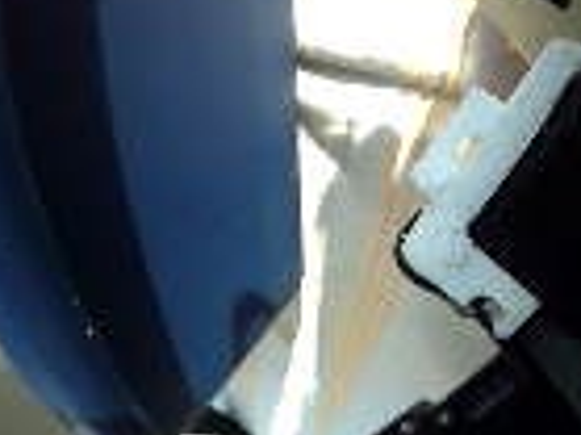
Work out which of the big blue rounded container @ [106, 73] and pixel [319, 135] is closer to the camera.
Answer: The big blue rounded container @ [106, 73]
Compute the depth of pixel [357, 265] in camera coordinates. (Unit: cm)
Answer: 12.0 cm
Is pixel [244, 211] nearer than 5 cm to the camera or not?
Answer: No
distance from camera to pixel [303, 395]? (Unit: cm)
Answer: 18.7 cm
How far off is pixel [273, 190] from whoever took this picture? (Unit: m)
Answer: 0.096 m
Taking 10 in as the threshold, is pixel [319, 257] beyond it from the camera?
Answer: No
